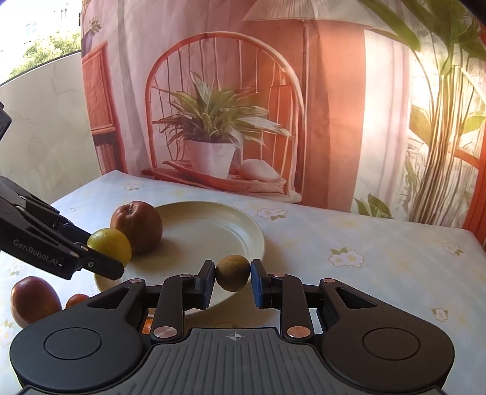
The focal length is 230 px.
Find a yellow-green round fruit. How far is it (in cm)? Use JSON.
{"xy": [231, 272], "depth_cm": 12.7}
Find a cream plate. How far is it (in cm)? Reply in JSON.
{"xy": [200, 231], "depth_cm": 29.5}
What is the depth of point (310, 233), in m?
0.289
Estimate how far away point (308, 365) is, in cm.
4.4
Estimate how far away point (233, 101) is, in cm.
41.6
